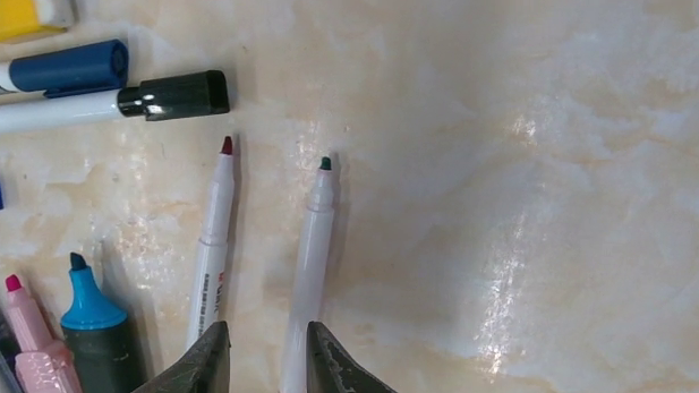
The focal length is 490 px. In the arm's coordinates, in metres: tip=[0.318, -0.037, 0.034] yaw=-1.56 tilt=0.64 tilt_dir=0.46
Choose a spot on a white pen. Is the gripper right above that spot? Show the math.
White pen: pixel (320, 211)
Spot straight below the gripper: (288, 305)
Error right in the picture ≈ 0.011 m
Error up in the picture ≈ 0.035 m
Picture right, in the arm's axes = (cos(yaw), sin(yaw)) = (cos(-1.56), sin(-1.56)) = (0.011, -1.000)
Picture up, in the arm's axes = (-sin(yaw), cos(yaw)) = (1.000, 0.011)
Move = error right × picture right + error up × picture up = 0.011 × (0.011, -1.000) + 0.035 × (1.000, 0.011) = (0.035, -0.011) m
Goal = tip + move = (0.318, -0.037) + (0.035, -0.011) = (0.353, -0.048) m
Length of the move = √(0.035² + (-0.011)²) = 0.037 m
Lined up (within 0.02 m)? 0.037 ≥ 0.02, so no
